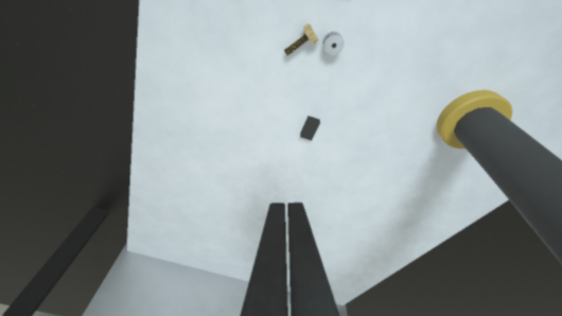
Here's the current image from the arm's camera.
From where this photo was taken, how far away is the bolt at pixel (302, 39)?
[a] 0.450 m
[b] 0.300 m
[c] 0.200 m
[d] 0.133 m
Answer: b
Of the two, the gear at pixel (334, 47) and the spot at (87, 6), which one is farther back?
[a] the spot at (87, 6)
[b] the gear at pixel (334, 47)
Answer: a
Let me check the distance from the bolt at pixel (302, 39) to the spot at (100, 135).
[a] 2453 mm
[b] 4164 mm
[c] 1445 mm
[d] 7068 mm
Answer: c
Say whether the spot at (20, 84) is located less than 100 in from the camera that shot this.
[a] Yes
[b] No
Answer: a
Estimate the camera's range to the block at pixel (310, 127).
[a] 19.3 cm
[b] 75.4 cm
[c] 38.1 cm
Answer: c
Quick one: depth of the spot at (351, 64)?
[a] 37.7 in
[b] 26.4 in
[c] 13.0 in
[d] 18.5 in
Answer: c
